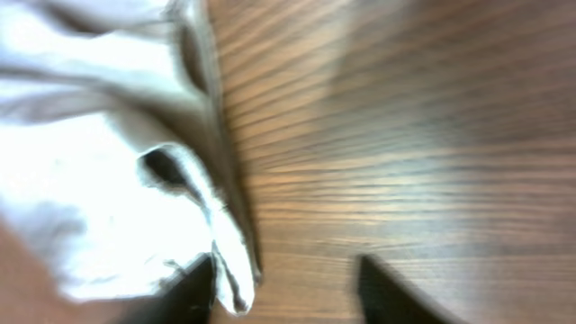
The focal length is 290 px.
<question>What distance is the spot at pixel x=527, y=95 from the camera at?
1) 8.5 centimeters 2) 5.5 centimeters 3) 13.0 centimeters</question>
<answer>3</answer>
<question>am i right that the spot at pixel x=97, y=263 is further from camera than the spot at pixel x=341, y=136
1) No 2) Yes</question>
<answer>2</answer>
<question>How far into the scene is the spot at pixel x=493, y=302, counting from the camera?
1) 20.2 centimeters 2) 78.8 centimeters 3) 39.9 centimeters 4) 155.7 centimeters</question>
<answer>1</answer>
